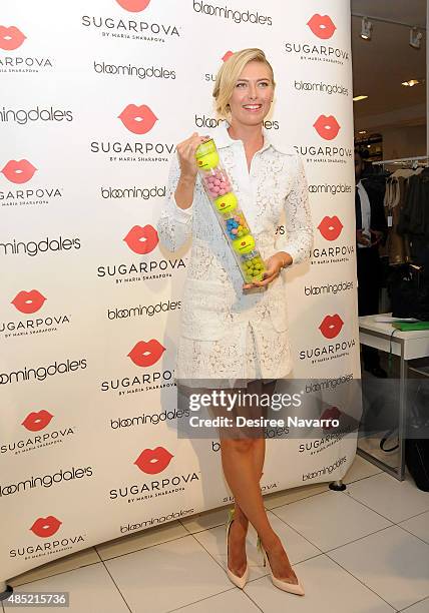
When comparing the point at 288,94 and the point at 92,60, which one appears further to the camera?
the point at 288,94

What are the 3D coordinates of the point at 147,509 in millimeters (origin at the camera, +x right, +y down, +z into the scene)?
(-274, 834, 2316)

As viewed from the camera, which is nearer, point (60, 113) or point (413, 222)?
point (60, 113)

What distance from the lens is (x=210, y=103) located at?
2166 mm

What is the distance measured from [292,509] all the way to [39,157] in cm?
184

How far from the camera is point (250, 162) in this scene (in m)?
1.81

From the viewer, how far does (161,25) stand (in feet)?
6.63

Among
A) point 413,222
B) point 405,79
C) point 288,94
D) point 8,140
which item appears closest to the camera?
point 8,140

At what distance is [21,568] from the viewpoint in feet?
6.91

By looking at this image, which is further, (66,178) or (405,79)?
(405,79)

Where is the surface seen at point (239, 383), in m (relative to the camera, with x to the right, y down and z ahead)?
(0.08, 0.25, 1.86)

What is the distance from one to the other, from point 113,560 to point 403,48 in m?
5.82

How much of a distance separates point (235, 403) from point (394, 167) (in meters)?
4.07

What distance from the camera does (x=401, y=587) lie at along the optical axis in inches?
79.3

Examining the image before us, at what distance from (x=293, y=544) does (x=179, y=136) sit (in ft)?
5.53

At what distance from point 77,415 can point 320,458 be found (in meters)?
1.21

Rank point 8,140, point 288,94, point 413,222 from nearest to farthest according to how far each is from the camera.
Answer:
point 8,140 < point 288,94 < point 413,222

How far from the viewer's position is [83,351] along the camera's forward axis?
2.08m

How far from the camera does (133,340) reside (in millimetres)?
2160

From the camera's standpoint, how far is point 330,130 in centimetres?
242

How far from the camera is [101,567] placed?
7.25ft

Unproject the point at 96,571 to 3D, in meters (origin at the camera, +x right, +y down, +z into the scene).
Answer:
(-0.46, 1.03, 2.19)

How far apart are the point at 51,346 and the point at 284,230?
1065 millimetres
